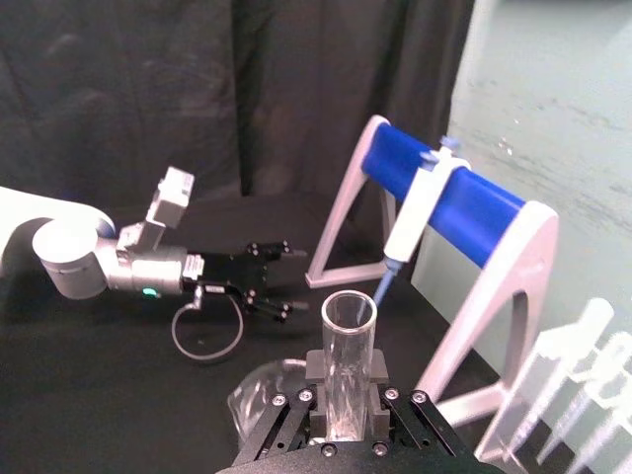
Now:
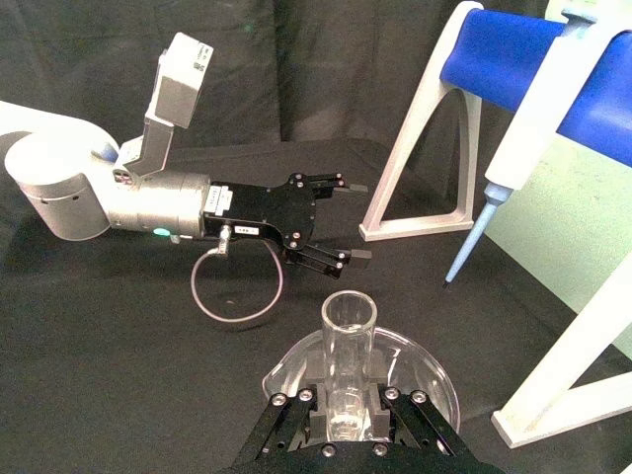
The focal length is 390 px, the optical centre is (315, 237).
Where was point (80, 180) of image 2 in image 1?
[90, 256]
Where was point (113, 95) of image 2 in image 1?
[94, 160]
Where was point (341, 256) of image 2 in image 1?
[285, 308]
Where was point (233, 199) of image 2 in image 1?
[204, 266]
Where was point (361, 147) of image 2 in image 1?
[311, 201]
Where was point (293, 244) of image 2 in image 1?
[250, 300]
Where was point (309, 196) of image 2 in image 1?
[262, 261]
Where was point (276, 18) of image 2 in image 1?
[238, 99]
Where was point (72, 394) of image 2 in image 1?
[78, 420]
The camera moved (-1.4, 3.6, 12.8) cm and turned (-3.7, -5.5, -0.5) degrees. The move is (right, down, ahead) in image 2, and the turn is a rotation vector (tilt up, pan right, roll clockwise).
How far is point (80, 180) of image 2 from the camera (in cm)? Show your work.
Same point in image 1: (90, 256)
Lens distortion: small
With the camera's turn undone = (90, 256) rotated by (3.7, 5.5, 0.5) degrees = (138, 229)
Parallax in x = 138 − 80 = 58 px
Pixels from centre = 138 − 315 = -177 px
Depth = (focal length × move right − pixels from centre × move ahead) ÷ parallax = (390 × (-1.4) − (-177) × 12.8) ÷ 58 = (-546 − (-2265.6)) ÷ 58 = 1719.6 ÷ 58 = 29.6 cm
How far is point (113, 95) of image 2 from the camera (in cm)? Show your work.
Same point in image 1: (94, 160)
Lens distortion: small
With the camera's turn undone = (94, 160) rotated by (3.7, 5.5, 0.5) degrees = (139, 136)
Parallax in y = 136 − 95 = 41 px
Pixels from centre = 136 − 237 = -101 px
Depth = (focal length × move down − pixels from centre × move ahead) ÷ parallax = (390 × 3.6 − (-101) × 12.8) ÷ 41 = (1404 − (-1292.8)) ÷ 41 = 2696.8 ÷ 41 = 65.8 cm
